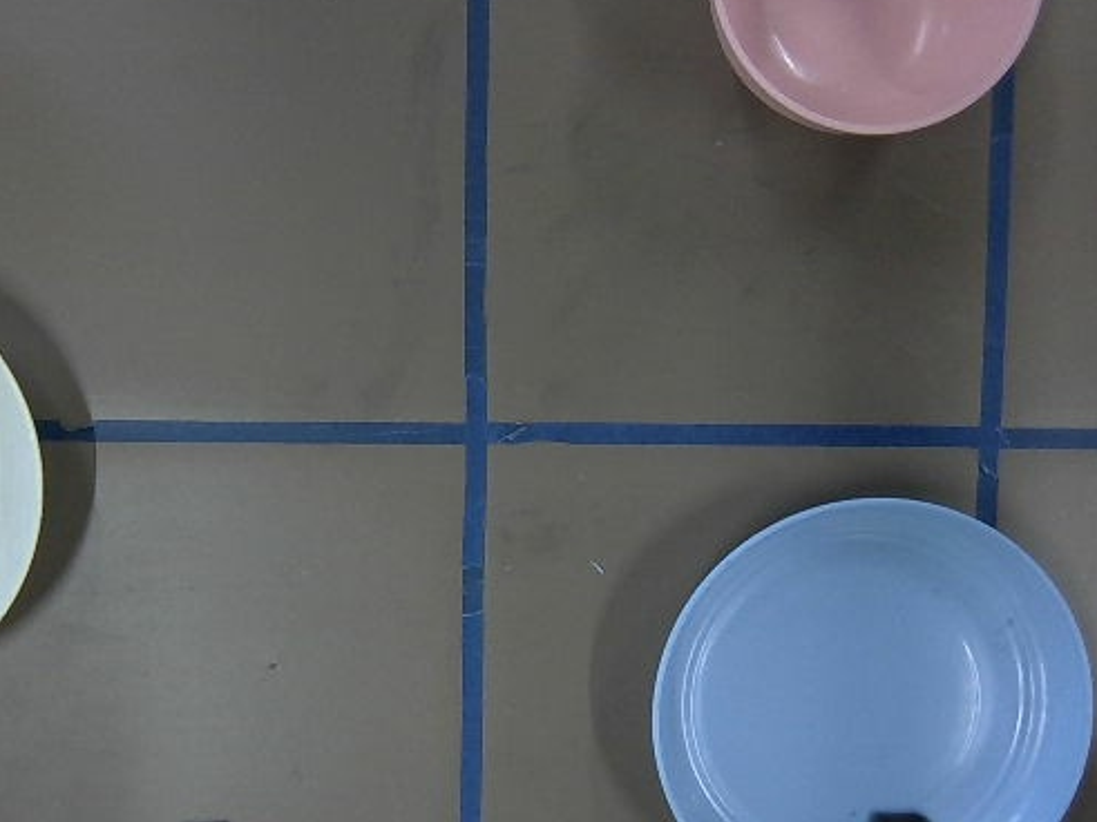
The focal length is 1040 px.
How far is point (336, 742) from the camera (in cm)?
48.8
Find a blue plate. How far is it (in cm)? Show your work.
Pixel: (876, 655)
Opposite edges: (659, 775), (1081, 641)
Size in the image = √((1081 − 659)² + (775 − 641)²) = 443 px
Physical size ≈ 19.8 cm
Distance from the camera = focal length × physical size / size in the image = 1040 × 19.8 / 443 = 46.5 cm
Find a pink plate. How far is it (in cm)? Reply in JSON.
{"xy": [867, 32], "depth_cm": 46.1}
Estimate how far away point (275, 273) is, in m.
0.47
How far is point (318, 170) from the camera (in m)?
0.47
